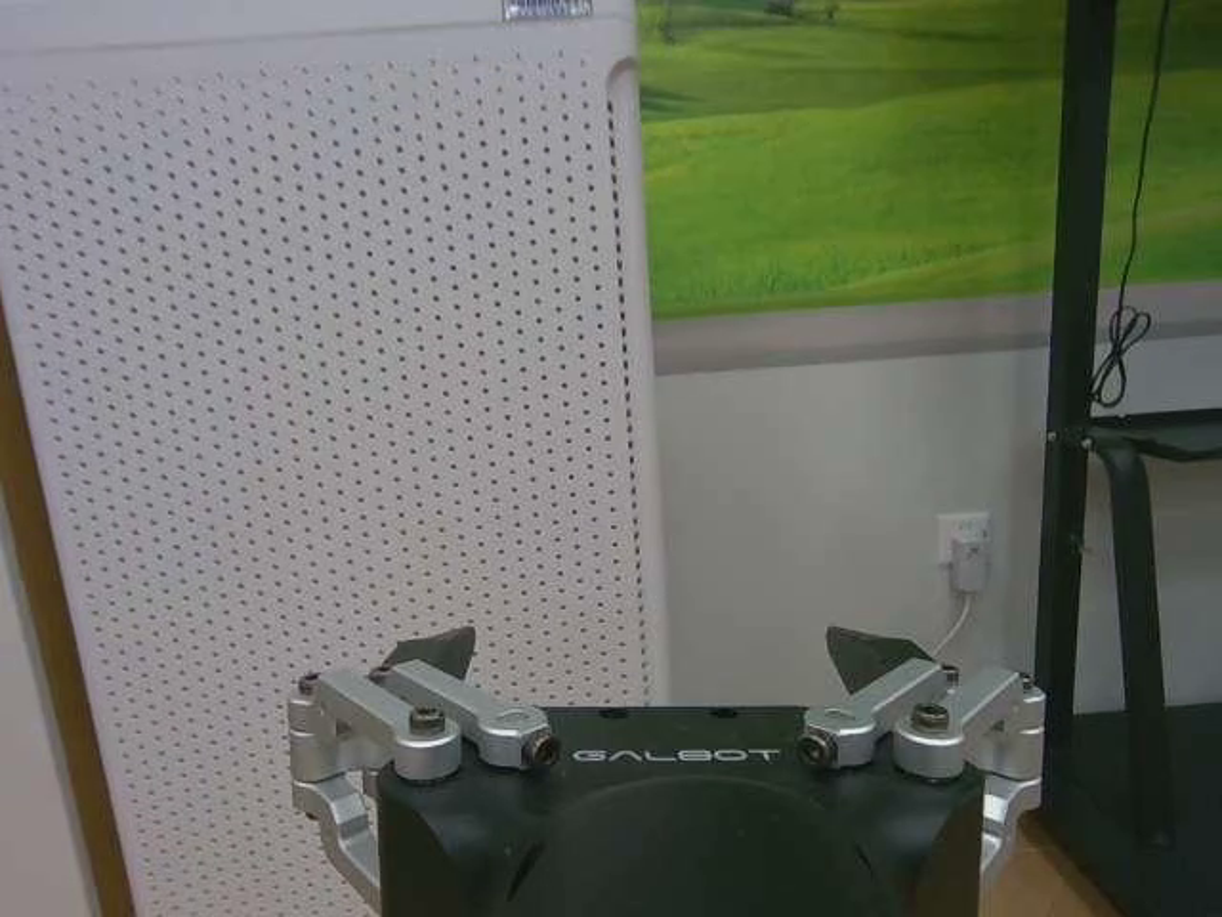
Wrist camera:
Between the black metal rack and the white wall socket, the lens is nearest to the black metal rack.
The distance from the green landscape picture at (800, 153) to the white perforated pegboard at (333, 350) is 77.9 cm.
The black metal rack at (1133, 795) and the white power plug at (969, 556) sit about 37.9 cm from each other.
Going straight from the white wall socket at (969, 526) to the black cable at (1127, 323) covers 38.3 cm.
